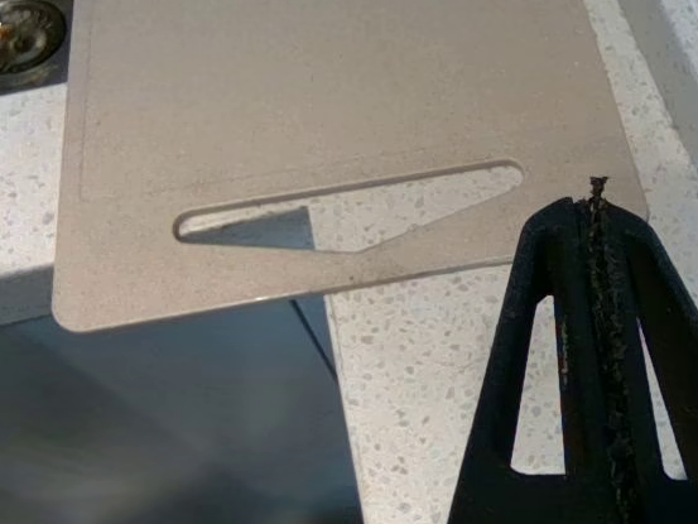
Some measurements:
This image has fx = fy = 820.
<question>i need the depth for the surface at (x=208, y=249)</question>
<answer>The depth at the surface at (x=208, y=249) is 36.2 cm.</answer>
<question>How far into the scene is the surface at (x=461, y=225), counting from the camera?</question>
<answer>In camera coordinates, the surface at (x=461, y=225) has a depth of 34.6 cm.</answer>
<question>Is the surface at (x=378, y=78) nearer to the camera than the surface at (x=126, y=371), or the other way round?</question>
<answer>Comparing the surface at (x=126, y=371) with the surface at (x=378, y=78), the nearer to the camera is the surface at (x=378, y=78).</answer>
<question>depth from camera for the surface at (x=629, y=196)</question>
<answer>Measured from the camera, the surface at (x=629, y=196) is 33.6 cm away.</answer>
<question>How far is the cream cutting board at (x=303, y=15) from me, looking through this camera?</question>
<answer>In camera coordinates, the cream cutting board at (x=303, y=15) has a depth of 41.3 cm.</answer>
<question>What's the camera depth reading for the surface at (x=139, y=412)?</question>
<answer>The surface at (x=139, y=412) is at a depth of 53.0 cm.</answer>
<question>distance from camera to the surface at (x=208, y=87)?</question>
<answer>The surface at (x=208, y=87) is at a depth of 40.3 cm.</answer>
